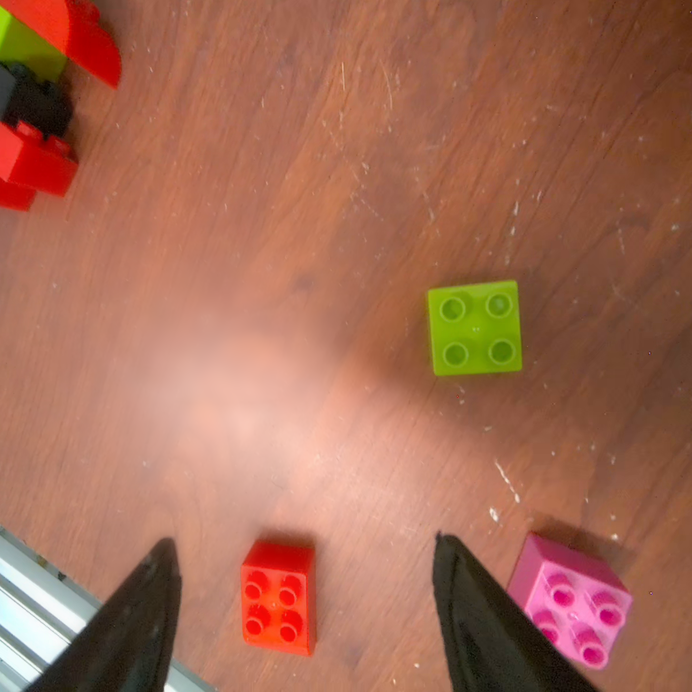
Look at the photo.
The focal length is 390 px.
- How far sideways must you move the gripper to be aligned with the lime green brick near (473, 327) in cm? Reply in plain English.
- Seen from the wrist camera, the lime green brick near (473, 327) is offset from the fingertips by 6.1cm to the right.
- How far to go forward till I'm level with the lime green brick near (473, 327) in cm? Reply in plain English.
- To be level with the lime green brick near (473, 327), the gripper must still advance 7.2cm.
